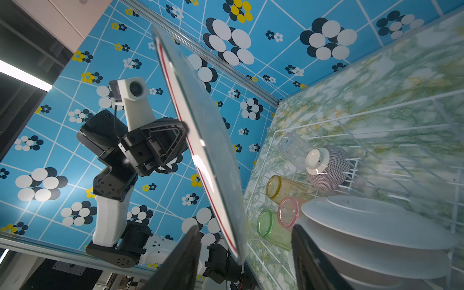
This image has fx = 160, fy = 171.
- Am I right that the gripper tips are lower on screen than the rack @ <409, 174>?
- Yes.
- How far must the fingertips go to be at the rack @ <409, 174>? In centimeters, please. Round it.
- I'd put it at 36 centimeters.
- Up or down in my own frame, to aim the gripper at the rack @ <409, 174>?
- To aim directly at the rack @ <409, 174>, the end effector must shift, in its own frame, down.
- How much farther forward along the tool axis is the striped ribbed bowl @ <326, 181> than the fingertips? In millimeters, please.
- Estimated 232 millimeters.
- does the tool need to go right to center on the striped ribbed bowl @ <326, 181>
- Yes.
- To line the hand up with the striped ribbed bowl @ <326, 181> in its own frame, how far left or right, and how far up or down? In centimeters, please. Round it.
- It's 19 centimeters to the right and 16 centimeters down.
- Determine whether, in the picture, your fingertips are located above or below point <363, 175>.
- In the picture, the fingertips are below point <363, 175>.
